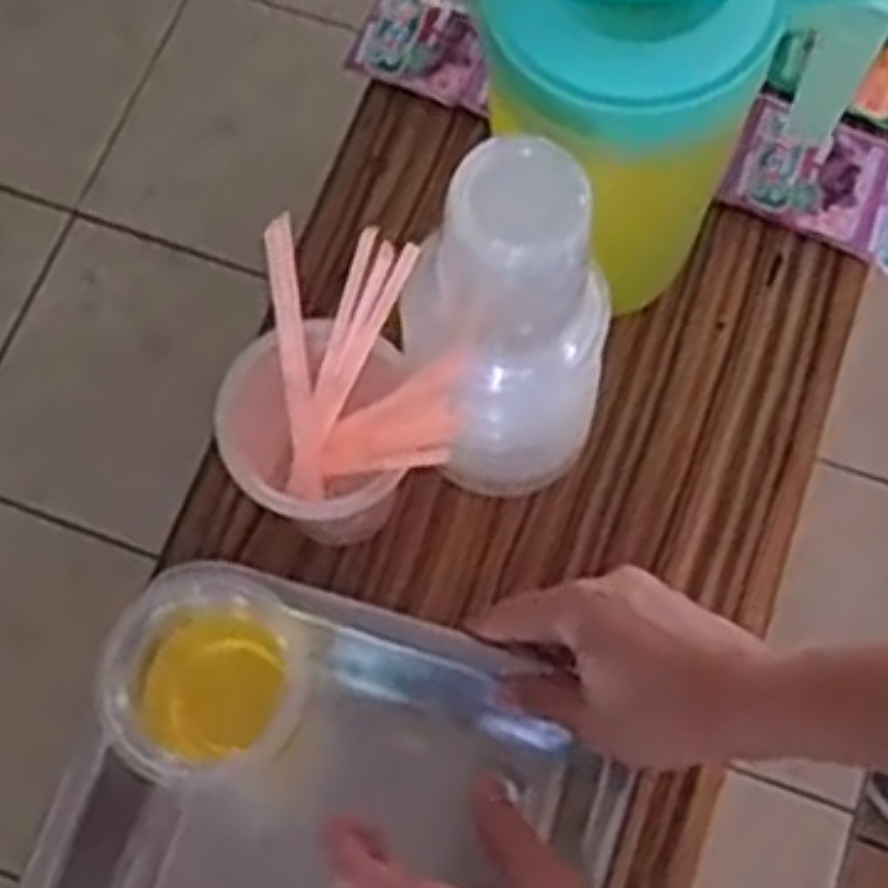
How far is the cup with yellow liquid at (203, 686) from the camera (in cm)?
64.5
